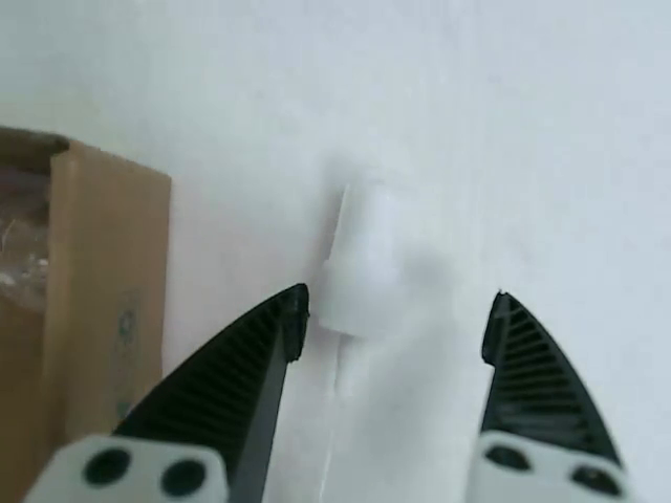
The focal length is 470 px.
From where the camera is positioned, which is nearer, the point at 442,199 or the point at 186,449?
the point at 186,449

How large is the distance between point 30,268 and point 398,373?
123mm

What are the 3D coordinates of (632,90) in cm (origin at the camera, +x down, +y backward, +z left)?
(-5.4, -16.0, -9.7)

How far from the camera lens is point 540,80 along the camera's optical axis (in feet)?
0.523

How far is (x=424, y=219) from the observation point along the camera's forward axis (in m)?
0.160

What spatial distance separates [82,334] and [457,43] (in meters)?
0.142

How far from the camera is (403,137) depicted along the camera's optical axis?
0.525ft

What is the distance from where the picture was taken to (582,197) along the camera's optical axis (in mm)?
160

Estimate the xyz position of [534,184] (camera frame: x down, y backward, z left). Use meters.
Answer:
(-0.023, -0.160, -0.064)

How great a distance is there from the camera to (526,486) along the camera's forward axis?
0.071m

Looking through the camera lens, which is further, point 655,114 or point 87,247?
point 655,114

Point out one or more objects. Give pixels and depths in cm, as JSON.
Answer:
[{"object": "box wall", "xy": [95, 294], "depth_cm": 11.3}]

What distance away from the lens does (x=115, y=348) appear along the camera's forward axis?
125 mm

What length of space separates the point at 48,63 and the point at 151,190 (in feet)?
0.213

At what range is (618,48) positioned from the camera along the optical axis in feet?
0.524

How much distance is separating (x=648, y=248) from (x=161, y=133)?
169 mm

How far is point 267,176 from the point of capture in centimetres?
16.1

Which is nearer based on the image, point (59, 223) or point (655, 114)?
point (59, 223)
